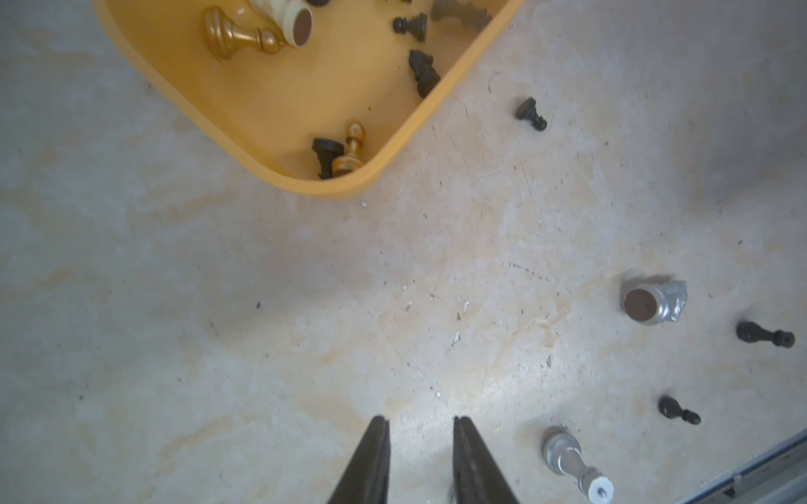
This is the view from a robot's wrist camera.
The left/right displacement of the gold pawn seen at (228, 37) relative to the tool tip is 115 mm to the left.
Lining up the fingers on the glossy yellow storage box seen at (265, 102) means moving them 100 mm to the left and 92 mm up.
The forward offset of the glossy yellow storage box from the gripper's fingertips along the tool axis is 158 mm.
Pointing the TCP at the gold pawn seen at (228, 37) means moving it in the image up.
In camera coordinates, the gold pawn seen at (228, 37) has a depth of 179 mm.
